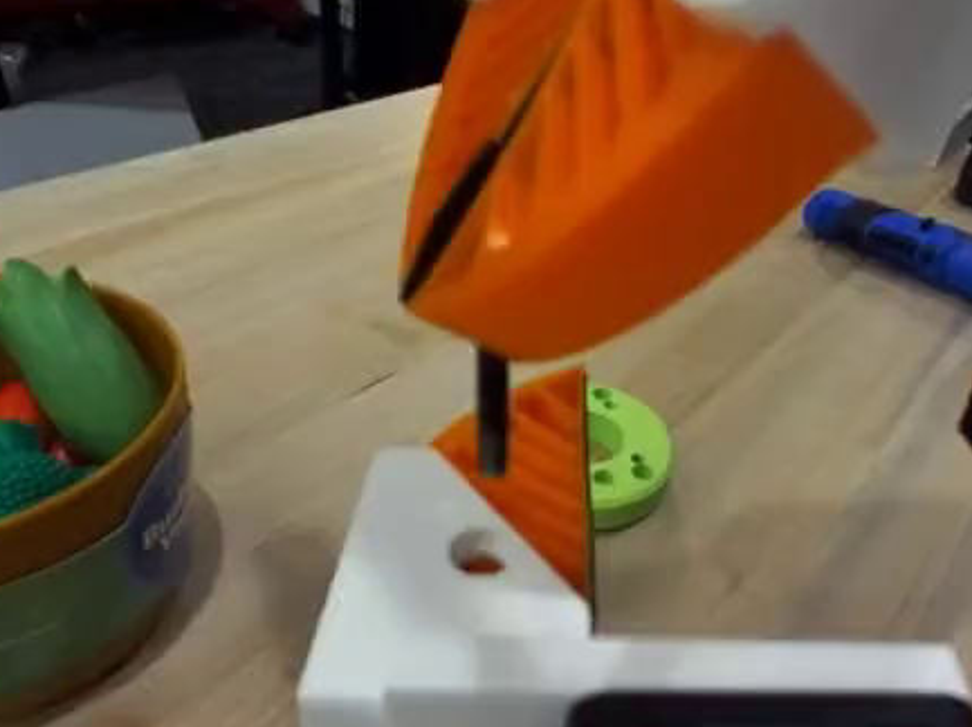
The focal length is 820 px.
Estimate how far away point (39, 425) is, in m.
0.287
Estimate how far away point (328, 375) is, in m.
0.427
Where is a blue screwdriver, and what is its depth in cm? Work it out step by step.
Location: (955, 254)
Edge pixels: (937, 287), (958, 228)
Span in pixels = √((958 − 937)² + (287 − 228)²) = 63 px
True span ≈ 4.3 cm
Depth = focal length × true span ÷ span in pixels = 820 × 4.3 ÷ 63 = 56.0 cm
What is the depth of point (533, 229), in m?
0.092
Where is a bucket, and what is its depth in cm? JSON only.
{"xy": [32, 611], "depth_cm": 23.2}
